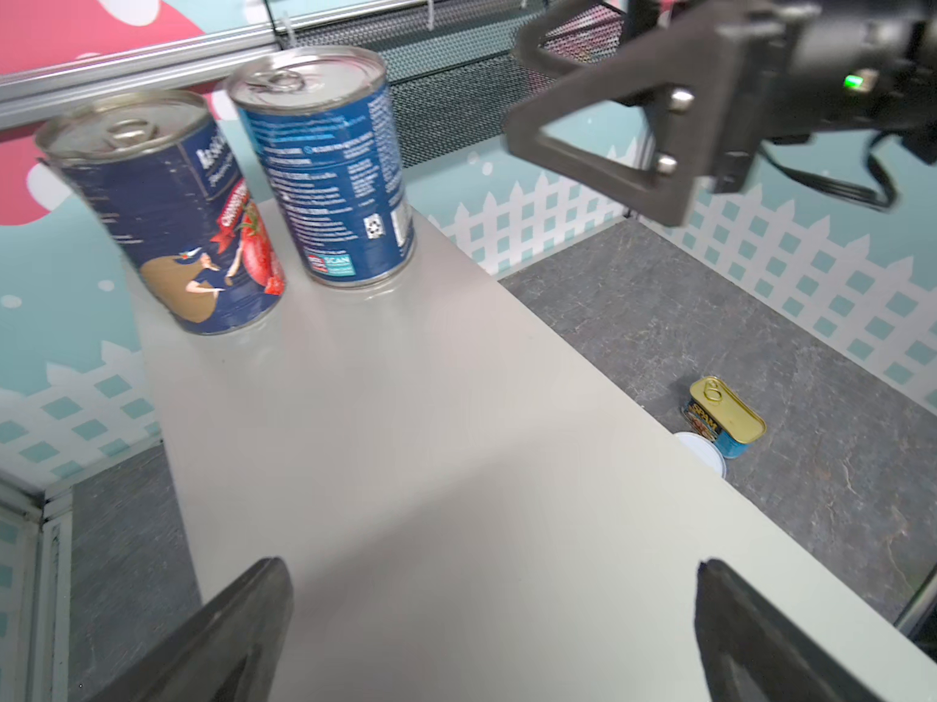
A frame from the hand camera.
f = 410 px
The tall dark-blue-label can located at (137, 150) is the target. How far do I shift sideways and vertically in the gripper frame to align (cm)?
left 15.5 cm, up 8.1 cm

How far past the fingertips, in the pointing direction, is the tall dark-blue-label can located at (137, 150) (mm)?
142 mm

